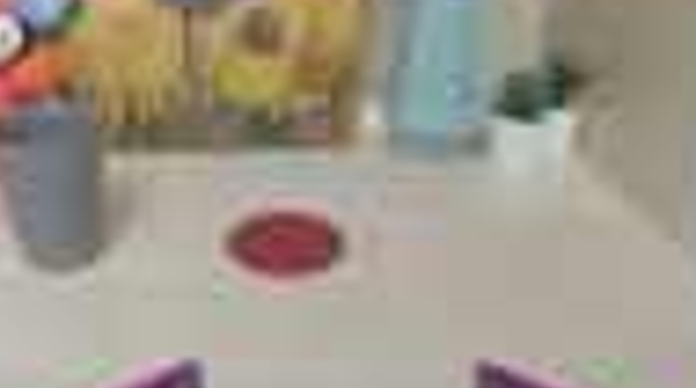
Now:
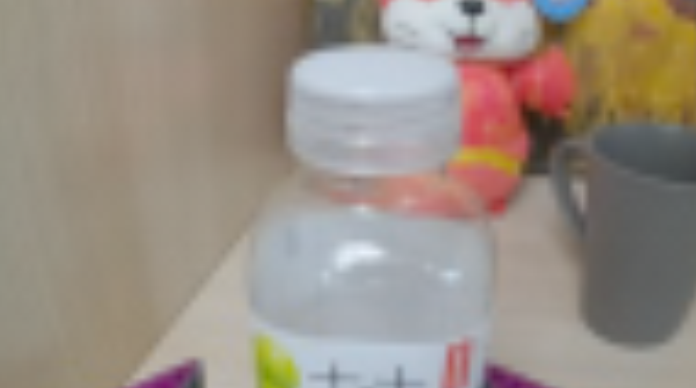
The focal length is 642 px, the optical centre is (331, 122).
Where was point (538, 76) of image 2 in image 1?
[25, 73]
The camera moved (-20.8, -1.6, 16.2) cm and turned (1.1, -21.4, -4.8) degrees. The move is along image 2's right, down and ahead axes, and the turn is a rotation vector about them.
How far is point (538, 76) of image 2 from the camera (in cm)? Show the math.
In image 1: (25, 73)
Lens distortion: too large to triangulate
Estimated depth: about 43.6 cm
